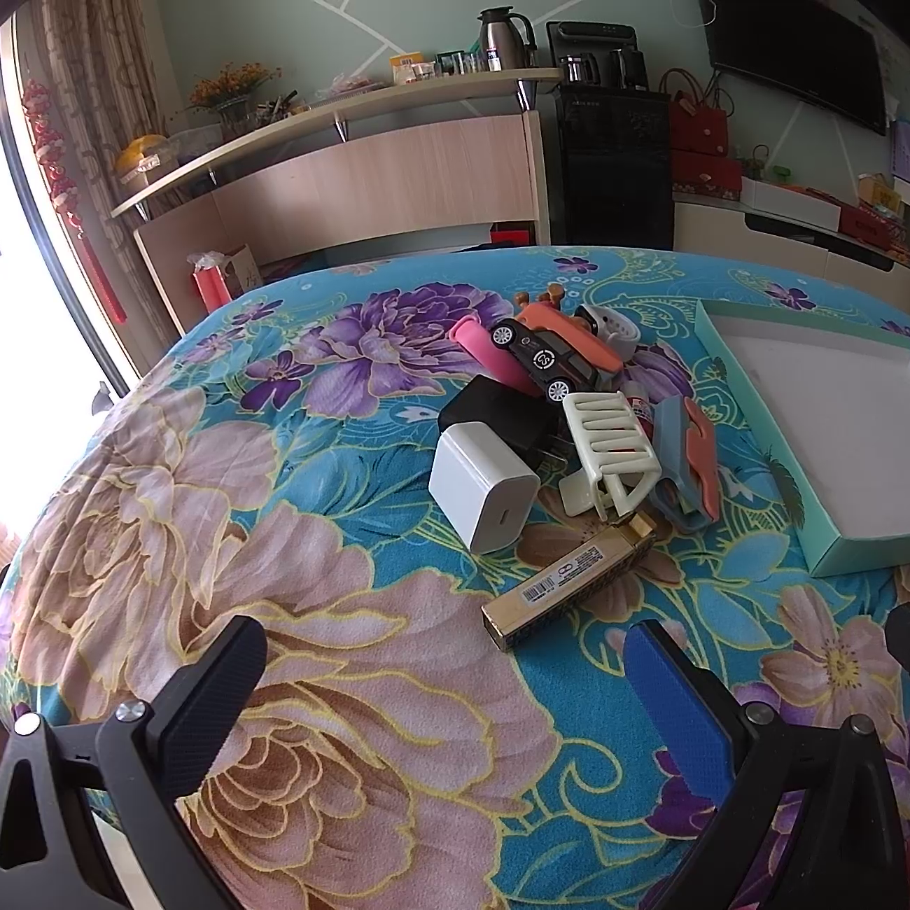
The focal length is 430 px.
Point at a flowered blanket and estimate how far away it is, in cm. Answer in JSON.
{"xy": [397, 763], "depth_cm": 13.3}
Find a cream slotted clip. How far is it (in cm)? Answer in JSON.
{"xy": [610, 440], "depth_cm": 16.4}
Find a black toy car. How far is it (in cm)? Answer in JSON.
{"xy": [556, 367], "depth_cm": 19.3}
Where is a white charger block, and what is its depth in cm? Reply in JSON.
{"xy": [482, 484], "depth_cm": 16.5}
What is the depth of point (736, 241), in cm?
95.9
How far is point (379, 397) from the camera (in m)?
0.283
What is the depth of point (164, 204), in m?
1.068
